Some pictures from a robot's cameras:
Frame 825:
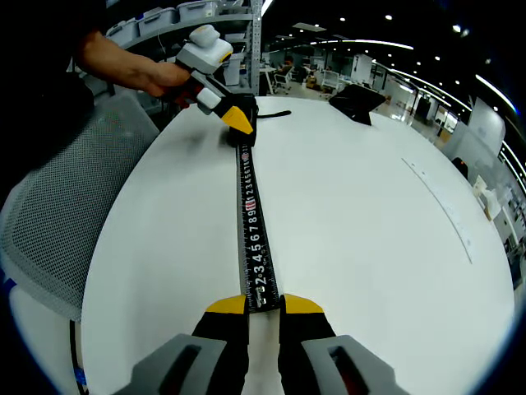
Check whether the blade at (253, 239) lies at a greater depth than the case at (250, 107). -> No
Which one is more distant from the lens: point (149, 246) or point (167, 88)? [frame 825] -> point (167, 88)
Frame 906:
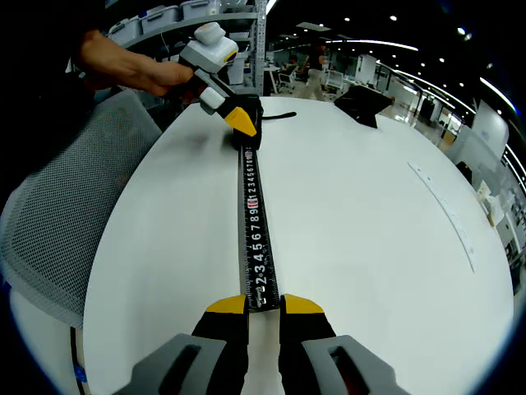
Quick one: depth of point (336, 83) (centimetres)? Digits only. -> 348.1
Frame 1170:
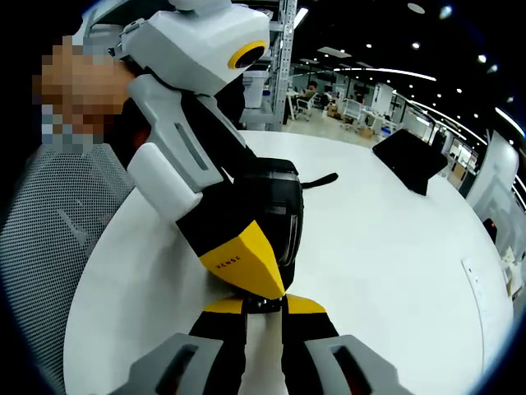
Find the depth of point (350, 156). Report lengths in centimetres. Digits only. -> 38.5
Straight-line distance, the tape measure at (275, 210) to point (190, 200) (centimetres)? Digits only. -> 4.5
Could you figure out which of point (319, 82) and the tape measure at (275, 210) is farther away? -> point (319, 82)
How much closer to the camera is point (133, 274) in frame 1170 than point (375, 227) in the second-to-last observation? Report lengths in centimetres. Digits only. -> 5.4
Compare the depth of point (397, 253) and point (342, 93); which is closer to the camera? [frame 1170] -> point (397, 253)
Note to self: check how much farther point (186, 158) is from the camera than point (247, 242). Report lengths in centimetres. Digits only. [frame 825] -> 10.8
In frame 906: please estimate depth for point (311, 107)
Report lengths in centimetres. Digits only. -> 48.0
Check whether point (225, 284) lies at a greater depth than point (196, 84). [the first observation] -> No
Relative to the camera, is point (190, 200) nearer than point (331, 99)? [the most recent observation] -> Yes
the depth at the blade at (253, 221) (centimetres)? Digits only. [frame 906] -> 16.3
